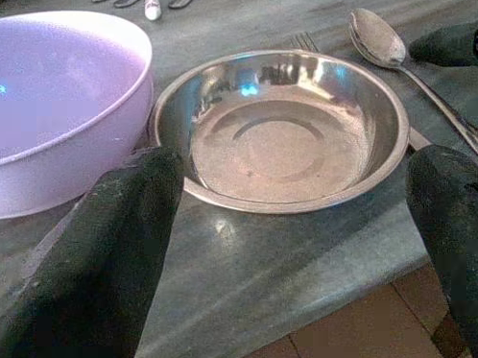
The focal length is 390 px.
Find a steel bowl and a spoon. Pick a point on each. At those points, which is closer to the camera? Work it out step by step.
Steel bowl: at (289, 131), depth ≈ 24.7 cm
Spoon: at (378, 43), depth ≈ 31.2 cm
Compare the depths: 24.7 < 31.2
Closer: steel bowl
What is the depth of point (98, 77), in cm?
23.6
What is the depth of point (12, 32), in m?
0.231
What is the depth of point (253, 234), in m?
0.192
